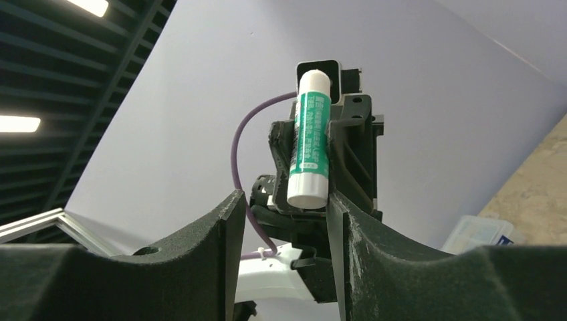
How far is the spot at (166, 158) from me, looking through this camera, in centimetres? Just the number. 82.0
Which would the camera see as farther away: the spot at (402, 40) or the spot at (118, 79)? spot at (118, 79)
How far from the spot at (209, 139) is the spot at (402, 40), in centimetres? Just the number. 54.5
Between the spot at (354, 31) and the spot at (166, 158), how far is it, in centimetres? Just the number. 60.0
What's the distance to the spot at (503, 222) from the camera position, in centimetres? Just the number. 51.2
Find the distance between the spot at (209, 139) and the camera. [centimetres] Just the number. 79.2
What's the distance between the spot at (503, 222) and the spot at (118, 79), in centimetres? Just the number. 265.9
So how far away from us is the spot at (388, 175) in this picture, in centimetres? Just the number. 72.4
